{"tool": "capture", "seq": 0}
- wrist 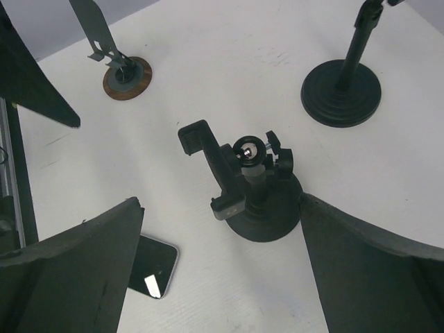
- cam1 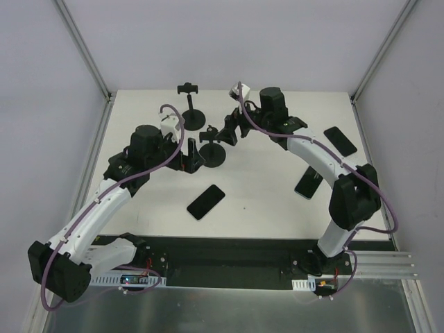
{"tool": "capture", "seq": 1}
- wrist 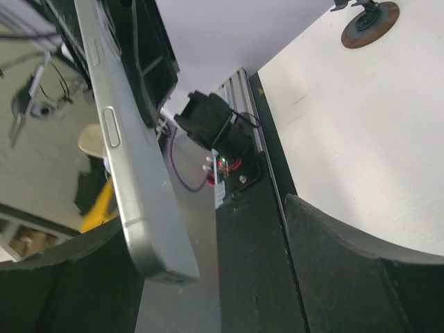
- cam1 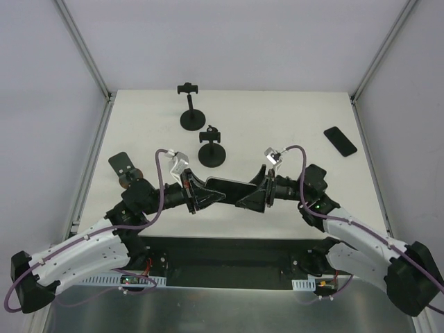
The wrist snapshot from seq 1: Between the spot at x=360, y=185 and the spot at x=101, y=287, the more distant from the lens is the spot at x=360, y=185.
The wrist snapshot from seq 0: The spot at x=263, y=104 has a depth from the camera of 42.6 centimeters.
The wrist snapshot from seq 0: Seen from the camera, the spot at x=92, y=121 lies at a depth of 47.3 centimeters.
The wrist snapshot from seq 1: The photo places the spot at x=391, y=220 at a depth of 29.2 centimeters.
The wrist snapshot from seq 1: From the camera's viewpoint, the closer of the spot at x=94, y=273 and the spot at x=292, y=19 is the spot at x=94, y=273.
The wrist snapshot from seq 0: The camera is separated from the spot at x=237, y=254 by 35.6 centimeters.
